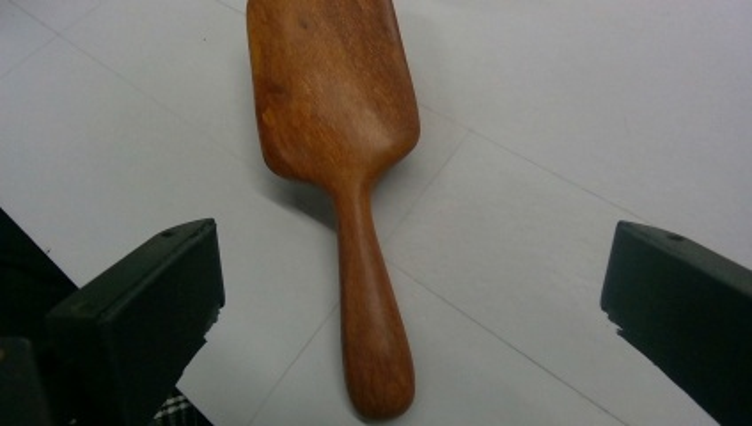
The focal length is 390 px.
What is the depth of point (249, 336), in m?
0.190
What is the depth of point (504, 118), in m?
0.228
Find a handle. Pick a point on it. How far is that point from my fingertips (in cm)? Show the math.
Where the fingertips would meet: at (405, 235), depth ≈ 11.2 cm
Handle: at (380, 377), depth ≈ 16.0 cm
Forward = object depth - fingertip depth = 16.0 - 11.2 = 4.8 cm
Right of the fingertips ≈ -0.7 cm
Down from the fingertips ≈ 6.2 cm
Distance = √(forward² + right² + down²) = √(4.8² + (-0.7)² + 6.2²) = 7.9 cm
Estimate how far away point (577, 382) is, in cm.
17.0
